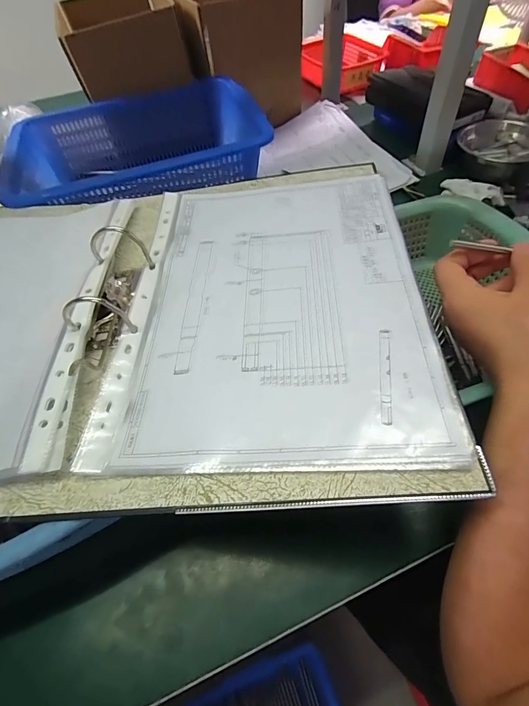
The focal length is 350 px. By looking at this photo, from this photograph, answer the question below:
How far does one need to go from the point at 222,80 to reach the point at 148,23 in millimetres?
119

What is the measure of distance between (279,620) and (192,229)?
0.34 m

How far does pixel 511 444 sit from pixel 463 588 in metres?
0.09

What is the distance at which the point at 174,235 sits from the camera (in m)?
0.35

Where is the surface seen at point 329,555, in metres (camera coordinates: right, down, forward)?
(0.049, 0.155, 0.260)

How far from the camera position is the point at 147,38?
521 mm

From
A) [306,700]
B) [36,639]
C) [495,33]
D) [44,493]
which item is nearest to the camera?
[44,493]

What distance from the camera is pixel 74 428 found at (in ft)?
0.81

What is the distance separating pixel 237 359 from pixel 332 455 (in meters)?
0.10

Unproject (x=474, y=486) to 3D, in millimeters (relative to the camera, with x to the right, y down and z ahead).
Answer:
(116, 74, 188)

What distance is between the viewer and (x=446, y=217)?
1.232 ft

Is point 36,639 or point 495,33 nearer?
point 36,639

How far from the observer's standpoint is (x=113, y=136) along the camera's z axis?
0.58 metres

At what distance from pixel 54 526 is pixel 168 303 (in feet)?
0.57

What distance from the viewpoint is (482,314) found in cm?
22.7

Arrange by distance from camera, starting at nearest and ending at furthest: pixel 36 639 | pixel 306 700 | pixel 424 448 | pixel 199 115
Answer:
pixel 424 448 → pixel 36 639 → pixel 199 115 → pixel 306 700

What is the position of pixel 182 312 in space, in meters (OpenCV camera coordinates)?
(-0.066, -0.032, 0.285)

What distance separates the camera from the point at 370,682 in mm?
698

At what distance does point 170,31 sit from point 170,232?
39.2 cm

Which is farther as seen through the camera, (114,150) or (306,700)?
(306,700)

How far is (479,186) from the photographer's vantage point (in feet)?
1.61

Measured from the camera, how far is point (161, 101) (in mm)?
568
